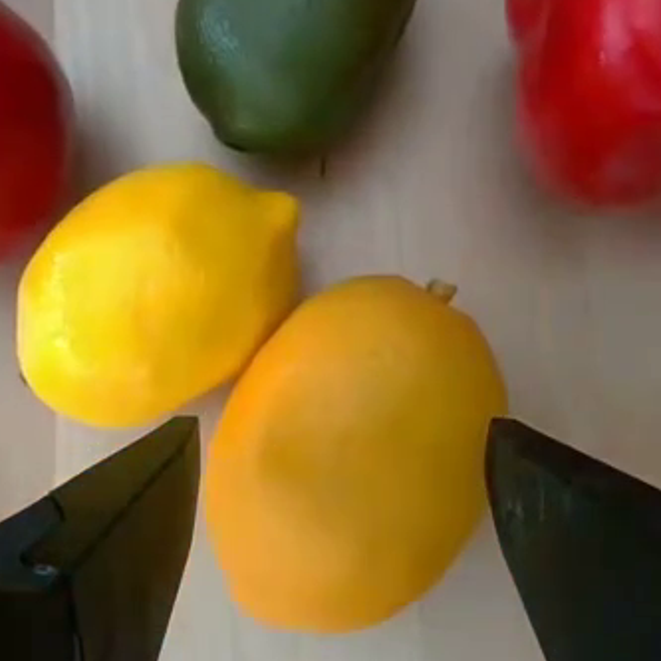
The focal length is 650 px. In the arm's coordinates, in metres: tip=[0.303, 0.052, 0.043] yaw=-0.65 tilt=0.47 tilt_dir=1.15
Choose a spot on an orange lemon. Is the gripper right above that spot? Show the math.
Orange lemon: pixel (350, 449)
Spot straight below the gripper: (352, 441)
Offset right in the image: about 0.000 m
Offset up in the image: about -0.001 m
Image right, in the arm's axes = (cos(yaw), sin(yaw)) = (cos(-0.65), sin(-0.65)) = (0.796, -0.605)
Image up, in the arm's axes = (-sin(yaw), cos(yaw)) = (0.605, 0.796)
Move = offset right * image right + offset up * image up = 0.000 * (0.796, -0.605) + (-0.001) * (0.605, 0.796) = (-0.001, -0.001) m
Goal = tip + move = (0.303, 0.052) + (-0.001, -0.001) = (0.302, 0.051) m
Length of the move = sqrt((-0.001)^2 + (-0.001)^2) = 0.001 m
Lined up (within 0.02 m)? 0.001 < 0.02, so yes
